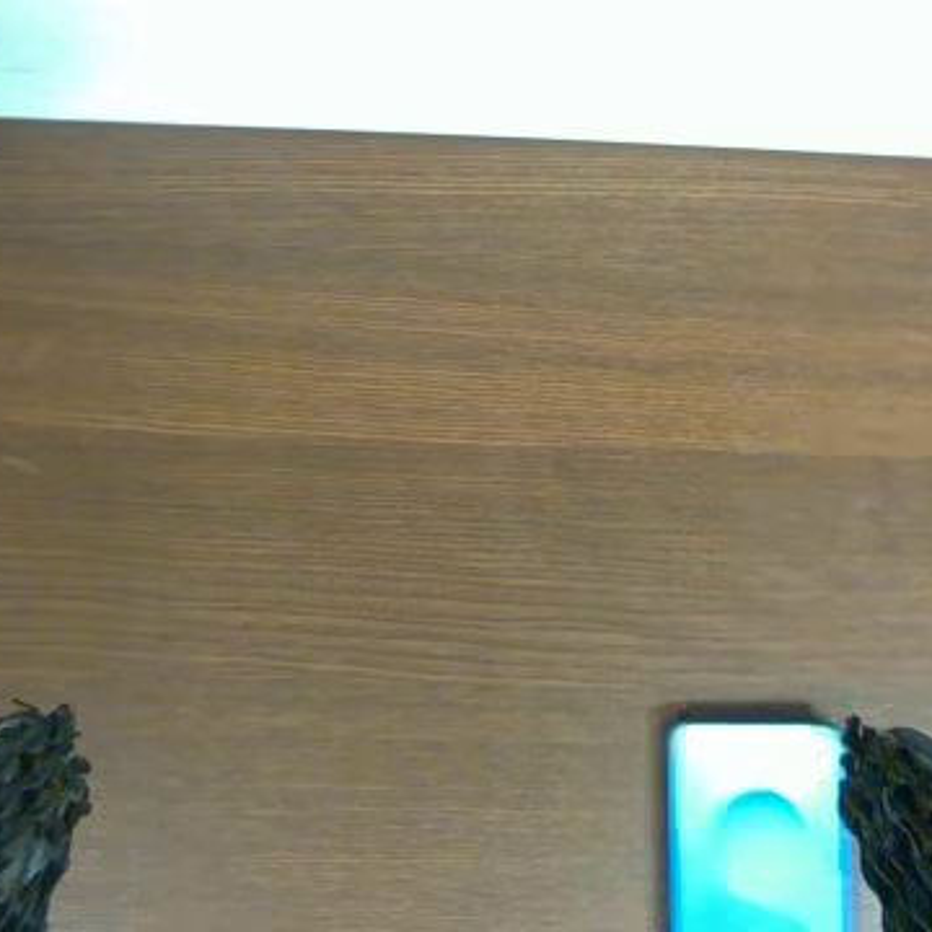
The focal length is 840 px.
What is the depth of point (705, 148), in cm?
40.7
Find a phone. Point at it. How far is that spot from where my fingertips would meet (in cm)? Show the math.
Where the fingertips would meet: at (472, 765), depth ≈ 9.5 cm
Phone: at (757, 842), depth ≈ 35.0 cm
Forward = object depth - fingertip depth = 35.0 - 9.5 = 25.5 cm
Right of the fingertips ≈ 11.7 cm
Down from the fingertips ≈ 12.3 cm
Total distance = √(forward² + right² + down²) = √(25.5² + 11.7² + 12.3²) = 30.6 cm
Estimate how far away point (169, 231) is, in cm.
38.9
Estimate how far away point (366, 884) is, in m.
0.35
